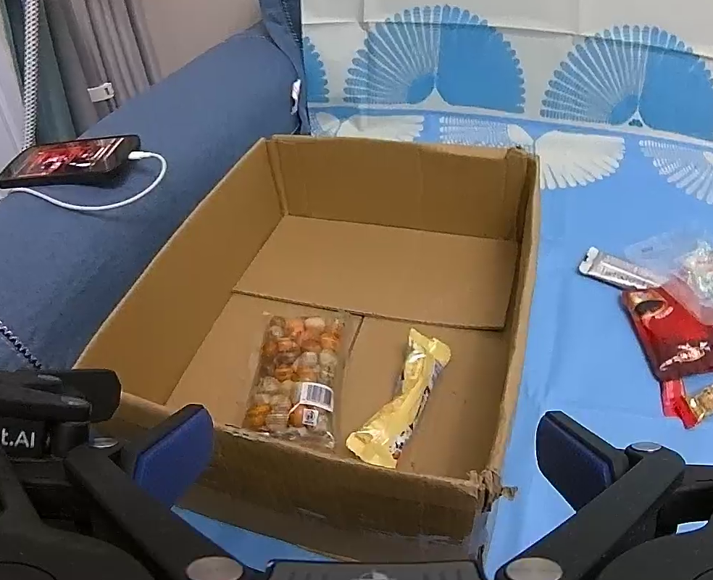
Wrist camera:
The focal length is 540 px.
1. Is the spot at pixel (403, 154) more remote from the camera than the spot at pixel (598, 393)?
yes
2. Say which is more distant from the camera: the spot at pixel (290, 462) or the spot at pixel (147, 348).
spot at pixel (147, 348)
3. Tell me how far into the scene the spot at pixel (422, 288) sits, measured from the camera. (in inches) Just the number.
19.6
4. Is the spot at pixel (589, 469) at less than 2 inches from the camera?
no
